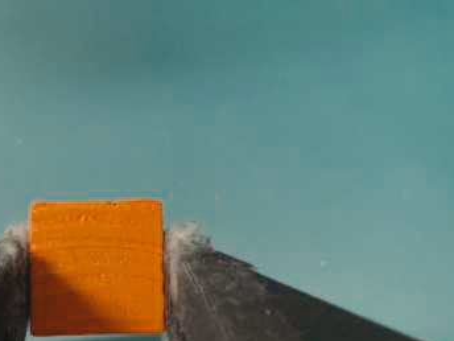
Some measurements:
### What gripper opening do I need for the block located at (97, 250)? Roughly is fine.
approximately 2 centimetres

